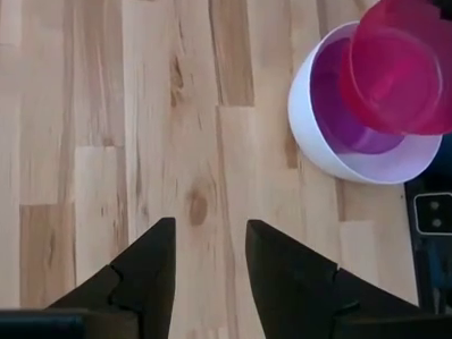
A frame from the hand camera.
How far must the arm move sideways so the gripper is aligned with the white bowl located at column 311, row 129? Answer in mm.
Right 107 mm
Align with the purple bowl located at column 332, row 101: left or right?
Right
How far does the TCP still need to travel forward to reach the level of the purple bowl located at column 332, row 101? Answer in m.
0.295 m
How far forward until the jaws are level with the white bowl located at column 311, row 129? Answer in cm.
23.0 cm
